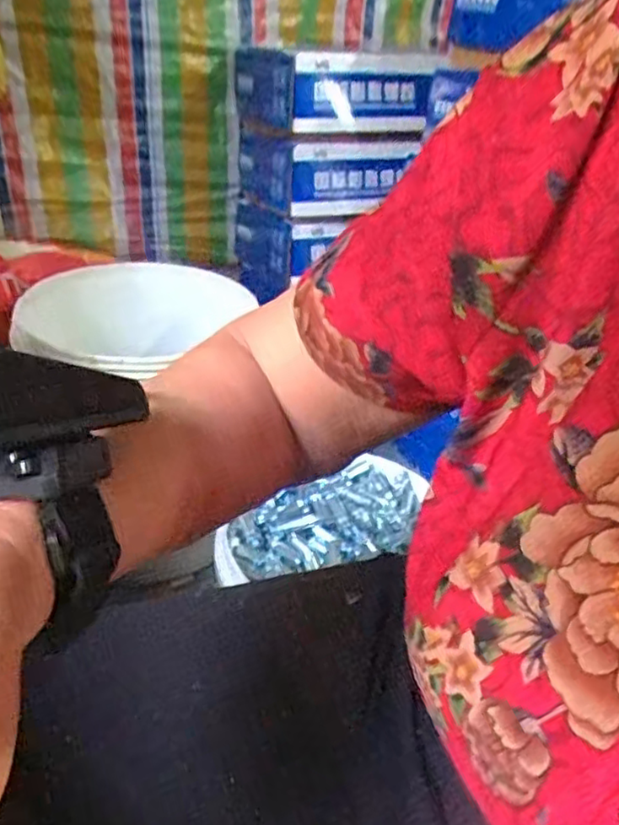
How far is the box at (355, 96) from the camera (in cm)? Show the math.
Opposite edges: (235, 73), (474, 83)
Actual span ~ 38.5 cm
Span in pixels = sqrt((474 - 235)**2 + (83 - 73)**2) = 239 px
Focal length ~ 650 px
Distance = focal length * actual span / span in pixels = 650 * 38.5 / 239 = 104.7 cm
